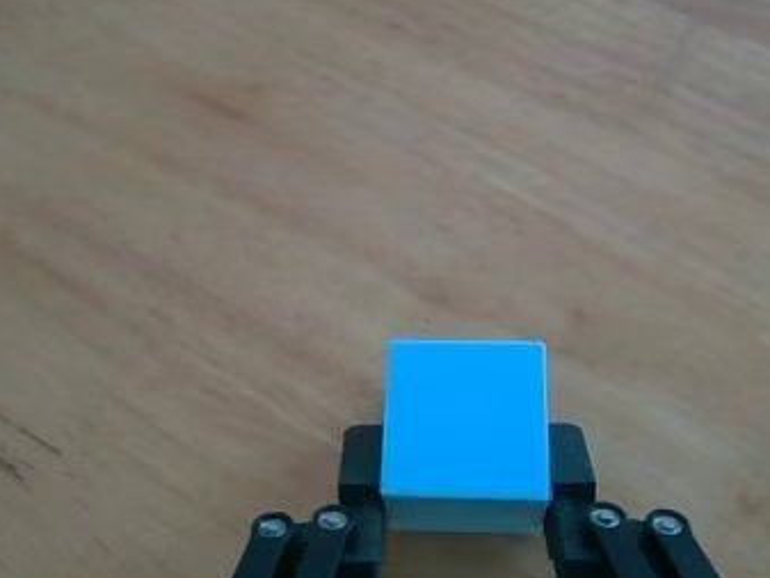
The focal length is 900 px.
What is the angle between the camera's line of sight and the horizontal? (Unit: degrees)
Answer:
64
